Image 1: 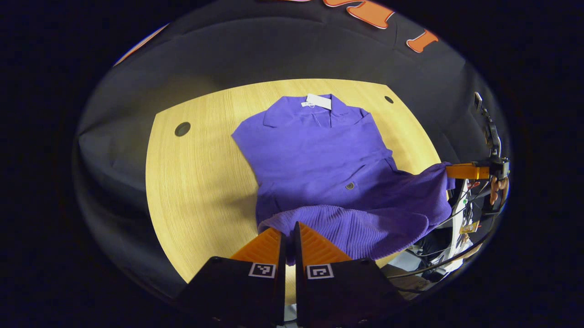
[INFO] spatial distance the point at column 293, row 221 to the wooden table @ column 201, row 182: 305 millimetres
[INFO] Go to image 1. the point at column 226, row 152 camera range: 369 millimetres
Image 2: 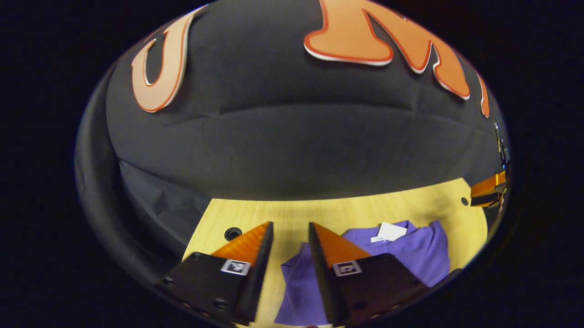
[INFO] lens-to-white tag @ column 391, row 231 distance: 268 millimetres
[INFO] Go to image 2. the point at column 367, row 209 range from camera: 366 millimetres
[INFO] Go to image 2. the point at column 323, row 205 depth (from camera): 414 millimetres
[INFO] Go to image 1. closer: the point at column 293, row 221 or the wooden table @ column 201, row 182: the point at column 293, row 221
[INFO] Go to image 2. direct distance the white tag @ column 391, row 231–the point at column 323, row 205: 220 millimetres
